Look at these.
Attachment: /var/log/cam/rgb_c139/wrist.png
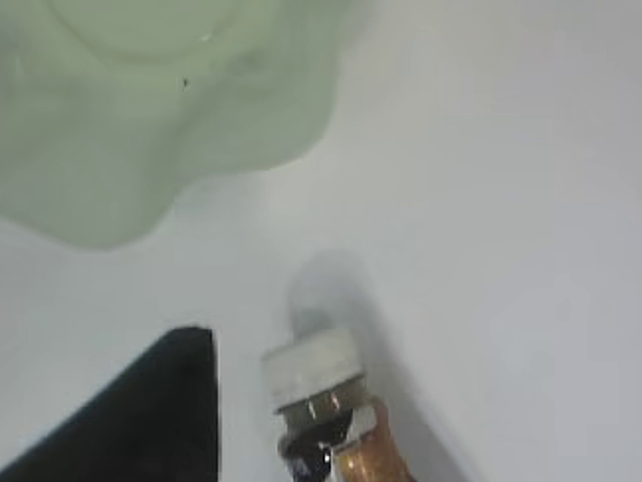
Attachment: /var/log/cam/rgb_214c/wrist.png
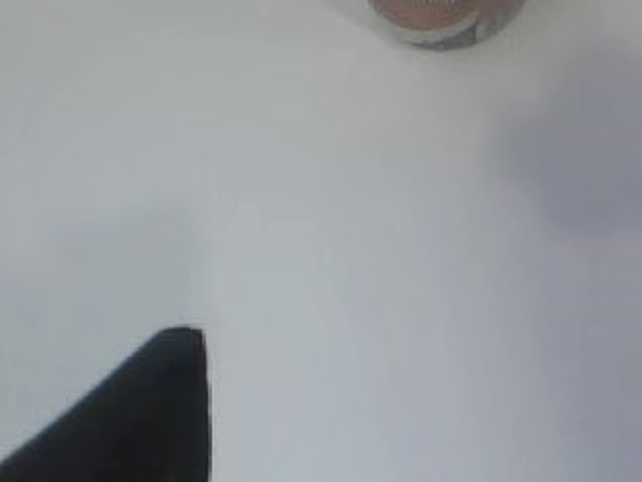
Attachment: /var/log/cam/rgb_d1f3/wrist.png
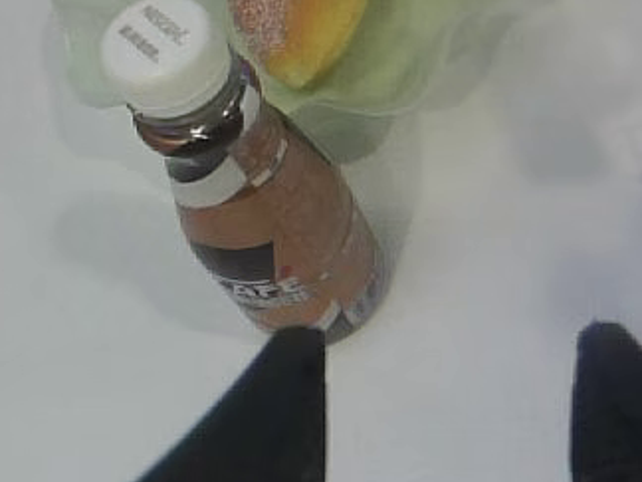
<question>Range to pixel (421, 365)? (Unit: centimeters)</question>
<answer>Approx. 37.7 cm.</answer>
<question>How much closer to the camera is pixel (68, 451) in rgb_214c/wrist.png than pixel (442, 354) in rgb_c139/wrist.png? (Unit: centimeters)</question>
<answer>26.1 cm.</answer>
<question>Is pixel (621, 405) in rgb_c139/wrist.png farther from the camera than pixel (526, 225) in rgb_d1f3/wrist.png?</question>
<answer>No.</answer>
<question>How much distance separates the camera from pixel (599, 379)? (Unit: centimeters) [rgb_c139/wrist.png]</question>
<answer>Approx. 33.9 cm.</answer>
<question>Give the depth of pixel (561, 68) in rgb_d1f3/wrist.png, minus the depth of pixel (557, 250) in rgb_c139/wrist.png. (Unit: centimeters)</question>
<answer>8.1 cm.</answer>
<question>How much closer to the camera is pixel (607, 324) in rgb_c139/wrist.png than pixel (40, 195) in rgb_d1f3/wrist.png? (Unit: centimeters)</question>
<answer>13.1 cm.</answer>
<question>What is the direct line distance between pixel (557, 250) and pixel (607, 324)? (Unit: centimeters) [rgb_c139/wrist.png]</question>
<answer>Approx. 3.0 cm.</answer>
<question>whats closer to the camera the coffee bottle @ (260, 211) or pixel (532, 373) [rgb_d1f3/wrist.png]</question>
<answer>The coffee bottle @ (260, 211).</answer>
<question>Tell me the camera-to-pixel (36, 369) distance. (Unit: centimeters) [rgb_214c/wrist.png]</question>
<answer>Approx. 34.6 cm.</answer>
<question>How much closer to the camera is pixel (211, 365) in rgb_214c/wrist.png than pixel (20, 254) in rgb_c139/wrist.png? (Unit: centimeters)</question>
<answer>6.1 cm.</answer>
